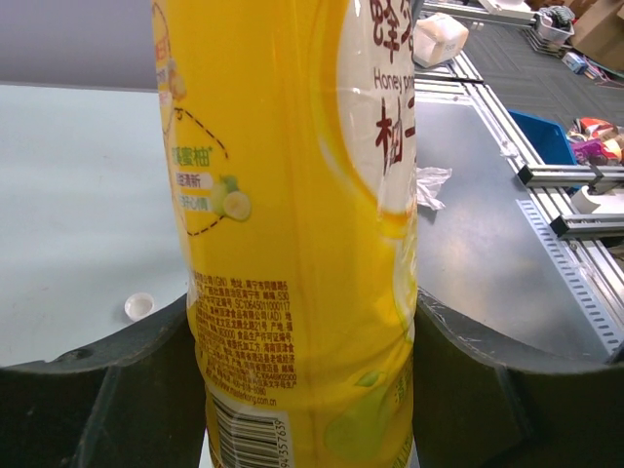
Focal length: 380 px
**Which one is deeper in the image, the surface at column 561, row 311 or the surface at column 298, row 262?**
surface at column 561, row 311

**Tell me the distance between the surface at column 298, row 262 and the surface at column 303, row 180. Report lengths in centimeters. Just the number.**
1.6

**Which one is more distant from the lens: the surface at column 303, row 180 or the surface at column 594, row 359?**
surface at column 594, row 359

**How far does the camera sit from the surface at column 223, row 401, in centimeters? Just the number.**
8.8

